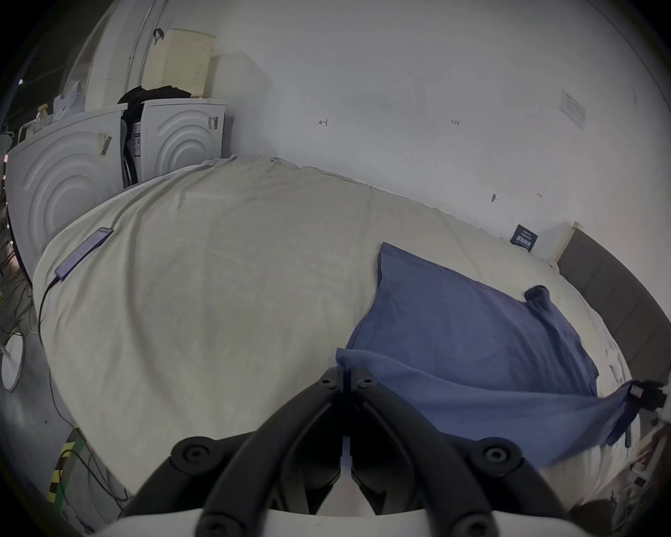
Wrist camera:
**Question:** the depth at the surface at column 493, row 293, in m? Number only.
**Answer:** 0.377

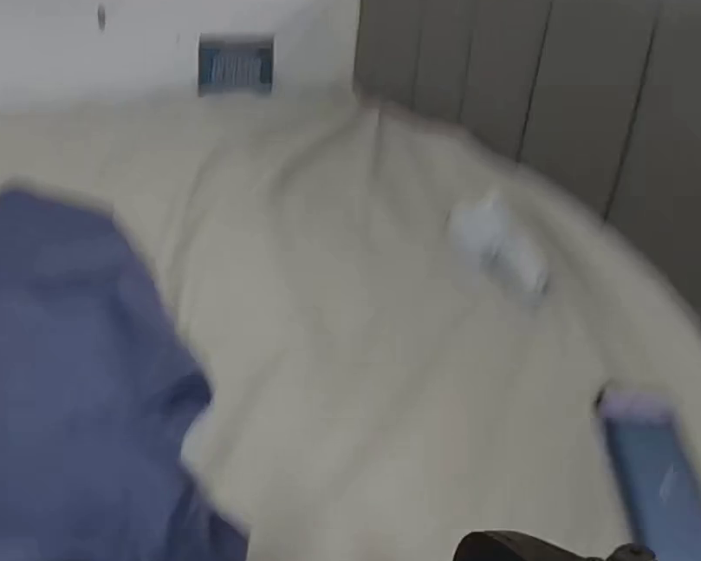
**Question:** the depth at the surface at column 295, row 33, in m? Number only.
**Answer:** 1.104

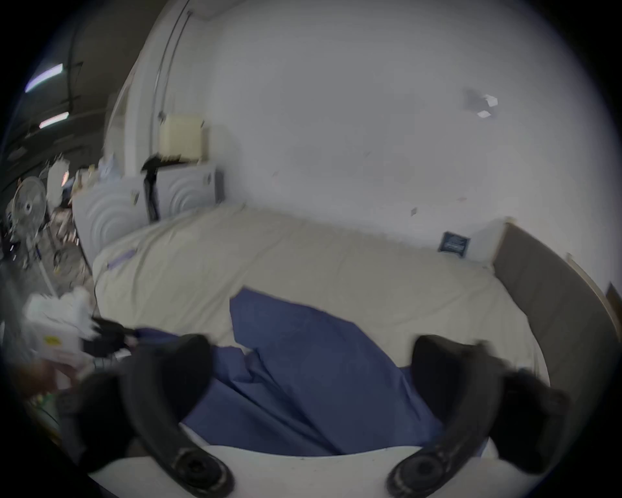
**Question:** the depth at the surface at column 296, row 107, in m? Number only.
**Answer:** 1.022

